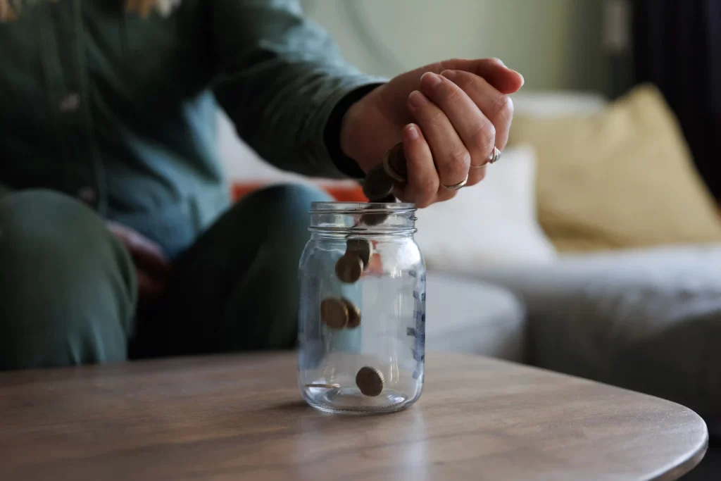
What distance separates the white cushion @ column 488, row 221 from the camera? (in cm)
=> 170.3 cm.
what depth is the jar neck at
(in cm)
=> 67.8 cm.
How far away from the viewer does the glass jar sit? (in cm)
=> 72.2 cm.
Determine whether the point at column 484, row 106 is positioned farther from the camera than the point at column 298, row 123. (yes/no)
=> No.
